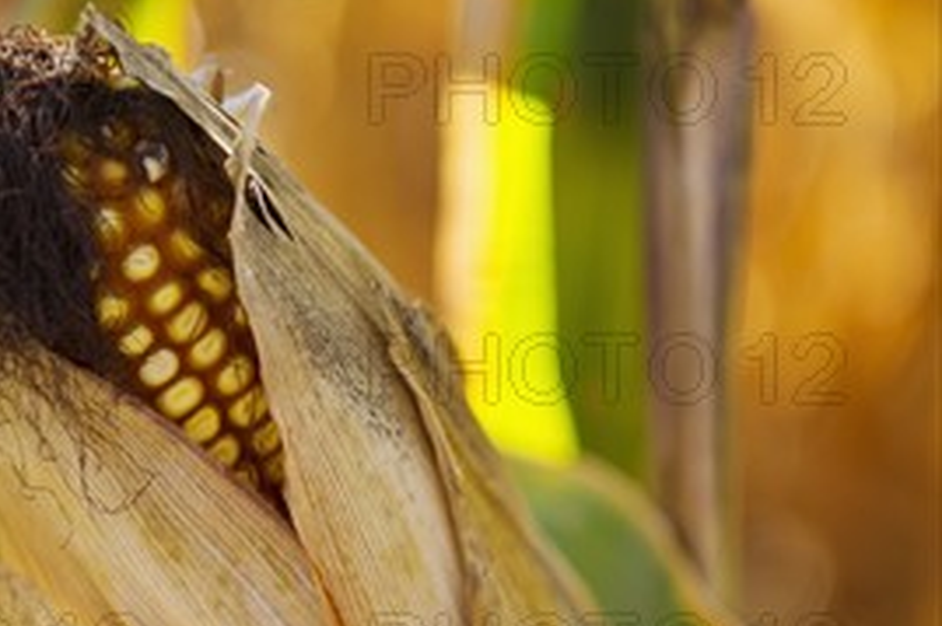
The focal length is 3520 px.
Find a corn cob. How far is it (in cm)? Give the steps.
Pixel: (169, 288)
Edges: (106, 113), (271, 498)
Size in pixels = √((271 − 106)² + (498 − 113)²) = 419 px
Real size ≈ 5.8 cm
Depth = focal length × real size / size in pixels = 3520 × 5.8 / 419 = 48.7 cm
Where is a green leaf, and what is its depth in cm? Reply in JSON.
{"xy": [593, 173], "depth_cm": 60.3}
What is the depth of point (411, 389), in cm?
49.6
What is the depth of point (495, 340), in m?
0.617
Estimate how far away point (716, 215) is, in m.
0.571
